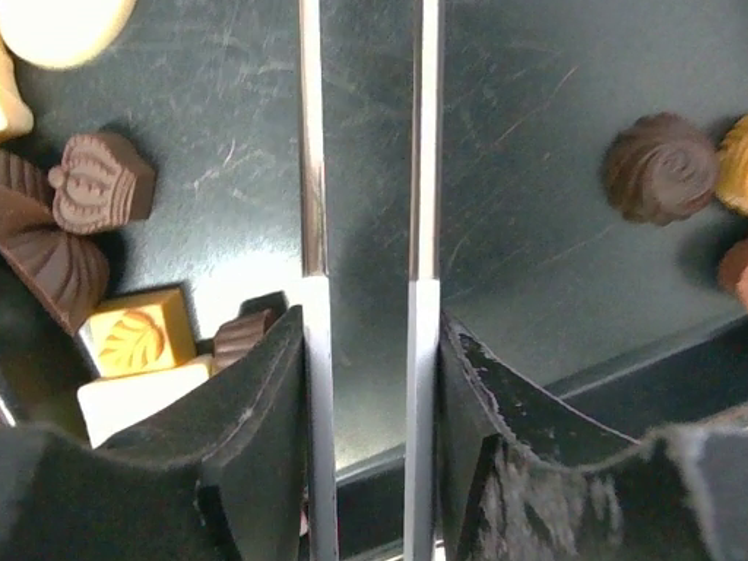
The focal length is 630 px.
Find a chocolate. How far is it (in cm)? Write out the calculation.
Position in the image: (659, 170)
Edges: (604, 168), (716, 168)
Size in pixels = 716 - 604 = 112 px
Physical size ≈ 2.7 cm
Depth = focal length · physical size / size in pixels = 630 · 2.7 / 112 = 15.2 cm
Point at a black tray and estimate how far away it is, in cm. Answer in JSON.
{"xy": [699, 2], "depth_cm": 16.4}
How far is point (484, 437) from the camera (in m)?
0.075
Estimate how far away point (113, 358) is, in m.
0.167
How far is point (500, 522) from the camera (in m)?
0.063
